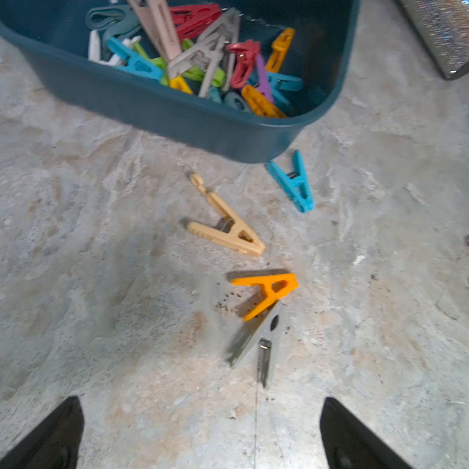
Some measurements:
Along the approach axis only, how far from the fingertips to the blue clothespin at (292, 183)?
Answer:
15.5 centimeters
Sideways and up-down adjustment to point the claw at the blue clothespin at (292, 183)?
Answer:
right: 7.2 centimeters, up: 3.1 centimeters
Left or right of the gripper: the beige clothespin at (232, 232)?
Answer:
right
How far forward of the tool tip is the beige clothespin at (232, 232), along the tool axis?
Answer:
12.4 centimeters
Do I correct left or right to get aligned with the grey clothespin at (259, 341)?
Answer:
right
Is the arm lined up on the orange clothespin at (267, 291), give or take 3 centimeters? Reply YES or NO.
Answer:
NO
